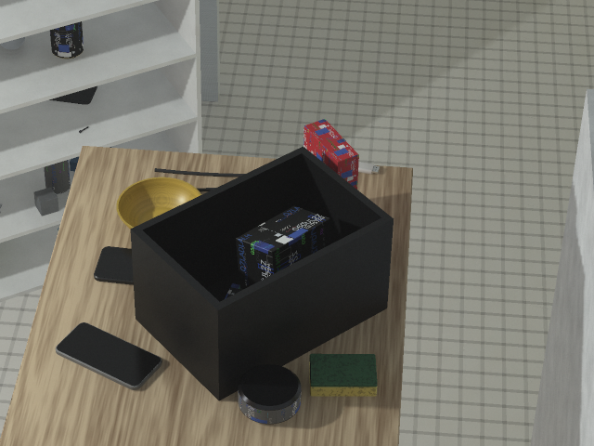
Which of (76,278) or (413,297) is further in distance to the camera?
(413,297)

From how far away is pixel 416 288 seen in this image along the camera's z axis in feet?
12.684

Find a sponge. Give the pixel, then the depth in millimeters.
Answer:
[342,374], 2398 millimeters

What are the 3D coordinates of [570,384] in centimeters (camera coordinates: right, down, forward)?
(40.5, 23.8, 261.1)

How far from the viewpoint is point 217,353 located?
2.333 meters

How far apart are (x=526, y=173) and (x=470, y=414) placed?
80.1 cm

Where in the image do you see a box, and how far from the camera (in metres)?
[280,243], 2.391 metres

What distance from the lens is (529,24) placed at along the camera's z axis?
464.2cm

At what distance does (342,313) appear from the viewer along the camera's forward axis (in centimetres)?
246.7

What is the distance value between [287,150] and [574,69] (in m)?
0.810

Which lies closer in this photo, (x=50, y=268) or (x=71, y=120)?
(x=50, y=268)

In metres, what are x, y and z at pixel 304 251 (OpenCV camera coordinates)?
(0.011, 0.039, 2.427)

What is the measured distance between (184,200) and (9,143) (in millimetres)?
1093

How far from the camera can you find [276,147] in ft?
13.880

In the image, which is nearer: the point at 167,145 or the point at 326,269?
the point at 326,269

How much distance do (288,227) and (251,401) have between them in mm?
253

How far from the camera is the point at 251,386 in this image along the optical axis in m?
2.365

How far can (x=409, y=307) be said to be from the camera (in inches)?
150.44

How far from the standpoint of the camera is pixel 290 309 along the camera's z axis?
2.383 metres
